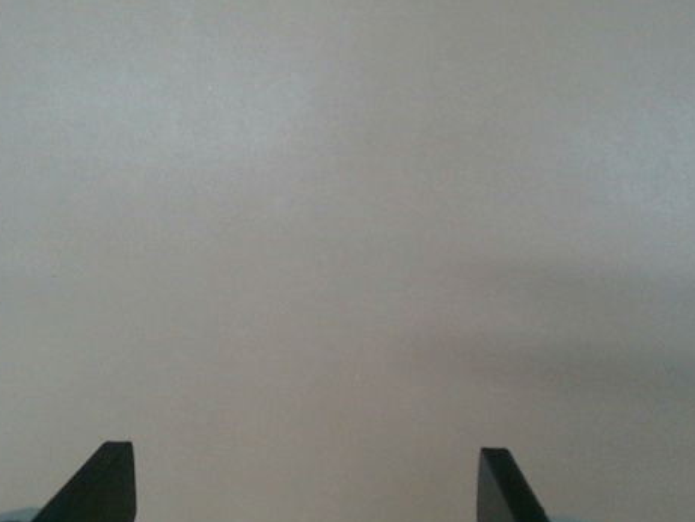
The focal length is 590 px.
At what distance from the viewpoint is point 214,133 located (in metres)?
0.61

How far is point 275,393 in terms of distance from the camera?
2.097 feet

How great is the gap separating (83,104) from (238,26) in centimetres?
18.4

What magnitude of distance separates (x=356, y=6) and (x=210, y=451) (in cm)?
50.1

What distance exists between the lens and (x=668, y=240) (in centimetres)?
60.0

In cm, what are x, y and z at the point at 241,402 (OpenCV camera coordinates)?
(-11.6, 15.5, 64.2)

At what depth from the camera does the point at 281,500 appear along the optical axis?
0.65 m

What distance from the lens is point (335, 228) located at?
0.61 metres

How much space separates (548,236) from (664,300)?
140 mm

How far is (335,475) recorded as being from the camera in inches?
25.48

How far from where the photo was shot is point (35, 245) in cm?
63.2

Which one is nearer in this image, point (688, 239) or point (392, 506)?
point (688, 239)

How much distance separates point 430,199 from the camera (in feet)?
1.99

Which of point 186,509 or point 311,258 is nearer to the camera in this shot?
point 311,258

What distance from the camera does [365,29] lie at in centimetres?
58.9

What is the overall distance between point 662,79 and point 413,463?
47.5cm

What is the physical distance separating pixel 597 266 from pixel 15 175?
0.63 m

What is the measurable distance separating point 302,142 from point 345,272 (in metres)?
0.14

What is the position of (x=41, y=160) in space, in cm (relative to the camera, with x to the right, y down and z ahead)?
(-32.9, -10.8, 62.1)

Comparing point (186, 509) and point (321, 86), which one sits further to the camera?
point (186, 509)

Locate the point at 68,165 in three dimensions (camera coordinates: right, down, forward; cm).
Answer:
(-29.9, -10.2, 62.0)
